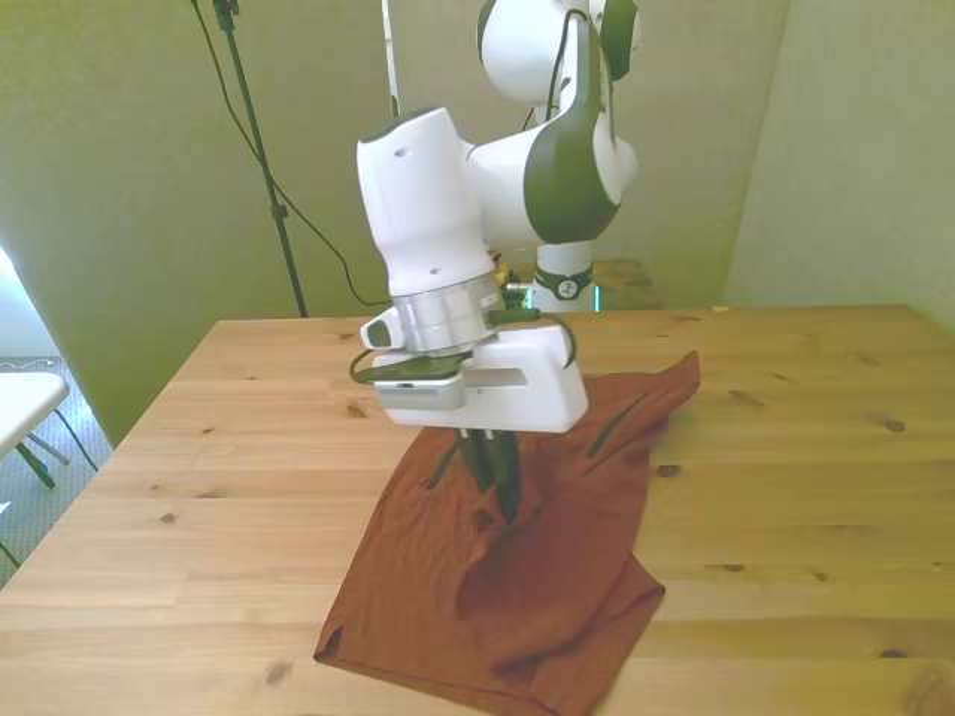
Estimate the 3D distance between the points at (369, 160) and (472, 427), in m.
0.227
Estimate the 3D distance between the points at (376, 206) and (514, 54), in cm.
26.9
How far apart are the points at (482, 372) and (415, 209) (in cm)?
13.4
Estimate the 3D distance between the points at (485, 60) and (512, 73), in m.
0.039
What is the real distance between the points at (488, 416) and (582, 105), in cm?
25.9
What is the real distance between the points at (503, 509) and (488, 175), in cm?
28.1
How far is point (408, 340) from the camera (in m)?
0.466
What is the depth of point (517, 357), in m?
0.435
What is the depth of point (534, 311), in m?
0.429
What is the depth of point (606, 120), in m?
0.487
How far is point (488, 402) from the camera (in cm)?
46.9
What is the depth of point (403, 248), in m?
0.433
